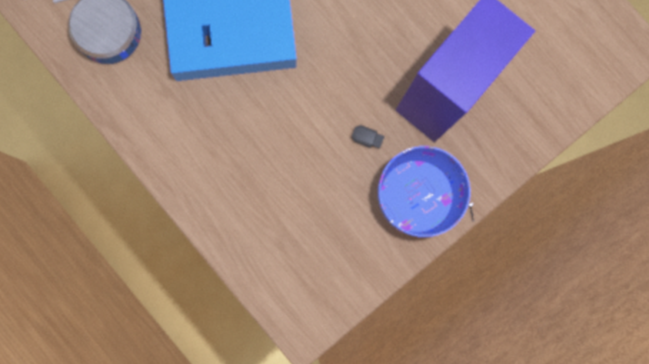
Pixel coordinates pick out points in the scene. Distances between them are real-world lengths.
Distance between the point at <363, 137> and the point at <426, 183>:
9.8 centimeters
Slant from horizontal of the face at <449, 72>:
0°
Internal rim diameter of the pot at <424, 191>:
10.4 centimeters
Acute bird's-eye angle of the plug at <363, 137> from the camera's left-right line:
21°
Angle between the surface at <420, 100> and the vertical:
0°
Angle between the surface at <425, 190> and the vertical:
90°
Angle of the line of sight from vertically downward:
8°
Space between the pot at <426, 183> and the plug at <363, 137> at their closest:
2.6 centimeters
